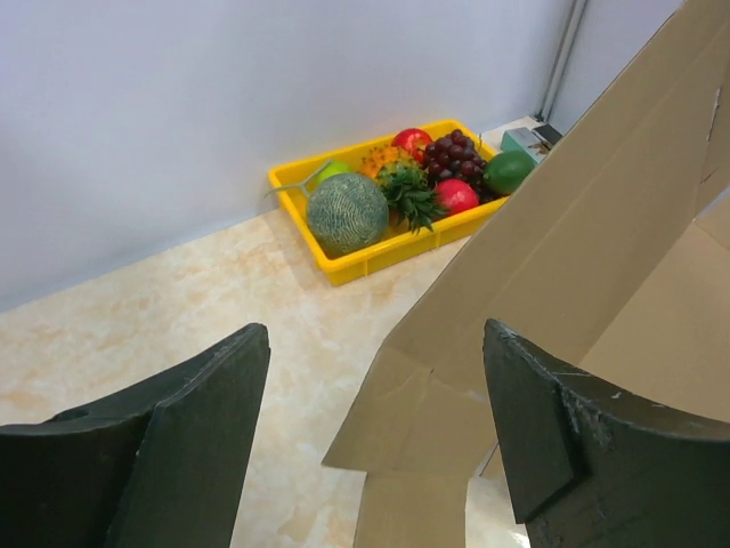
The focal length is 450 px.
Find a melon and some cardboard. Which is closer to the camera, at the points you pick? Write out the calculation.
Melon: pixel (348, 214), depth ≈ 60.0 cm
Cardboard: pixel (551, 259), depth ≈ 26.5 cm
Depths: 26.5 < 60.0
Closer: cardboard
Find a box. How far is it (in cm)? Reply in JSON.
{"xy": [402, 244], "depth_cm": 63.0}
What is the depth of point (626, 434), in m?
0.063
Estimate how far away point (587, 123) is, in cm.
21.6
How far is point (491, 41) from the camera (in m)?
0.804
